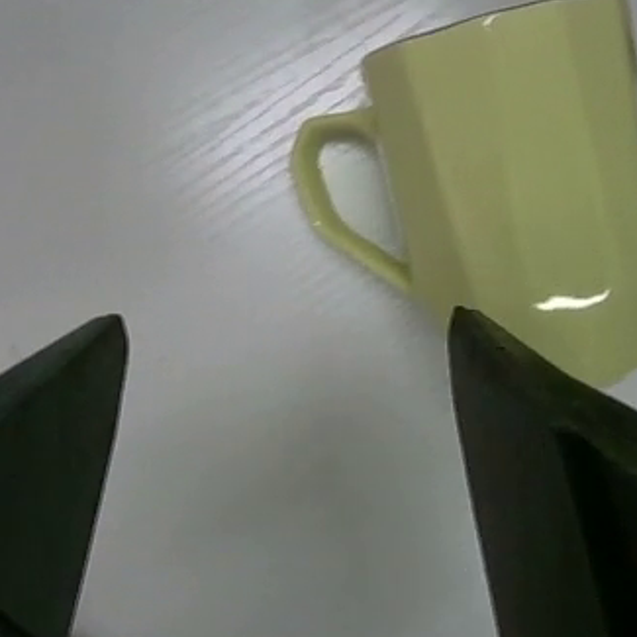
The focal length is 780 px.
Query: Does the ray from the fingers go within 3 centimetres of the yellow mug seen at [524, 204]? Don't guess: give 'skip' if it isn't shown.
Result: no
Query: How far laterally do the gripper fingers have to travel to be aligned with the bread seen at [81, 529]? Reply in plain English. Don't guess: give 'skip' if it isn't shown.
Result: skip
